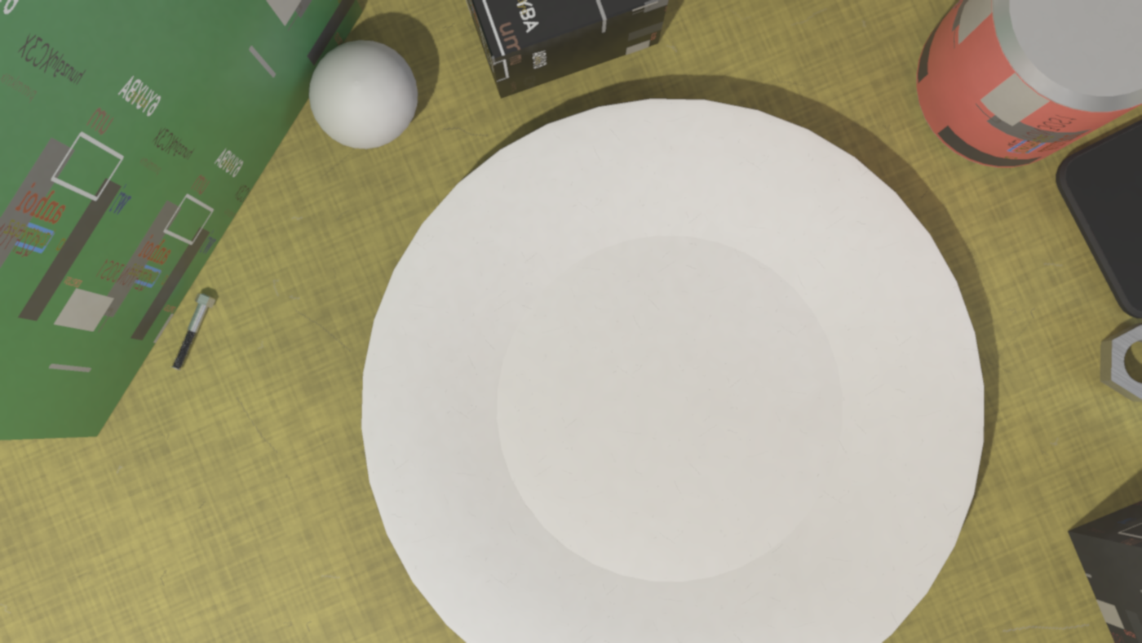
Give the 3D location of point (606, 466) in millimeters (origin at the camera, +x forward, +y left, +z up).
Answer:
(616, -13, -54)

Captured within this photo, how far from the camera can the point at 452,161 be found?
62.7 centimetres

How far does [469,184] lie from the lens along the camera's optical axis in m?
0.603

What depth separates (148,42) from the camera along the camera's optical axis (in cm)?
44.0

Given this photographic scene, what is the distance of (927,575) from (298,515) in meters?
0.234

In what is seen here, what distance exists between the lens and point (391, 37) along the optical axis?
2.066ft

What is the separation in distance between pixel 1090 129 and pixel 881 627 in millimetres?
191

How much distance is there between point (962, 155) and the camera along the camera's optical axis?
2.036ft

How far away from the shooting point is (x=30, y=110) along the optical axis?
0.394 m

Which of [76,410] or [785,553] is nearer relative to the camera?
[76,410]

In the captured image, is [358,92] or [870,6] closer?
[358,92]

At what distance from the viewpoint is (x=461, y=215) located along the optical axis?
60.5 centimetres

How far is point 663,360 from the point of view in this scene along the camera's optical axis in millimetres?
618

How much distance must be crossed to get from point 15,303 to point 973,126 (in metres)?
0.328

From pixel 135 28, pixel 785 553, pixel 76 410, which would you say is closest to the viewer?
pixel 135 28

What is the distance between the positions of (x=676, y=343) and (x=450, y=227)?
9.6 cm

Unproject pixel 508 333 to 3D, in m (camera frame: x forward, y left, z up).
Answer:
(0.618, 0.024, -0.004)
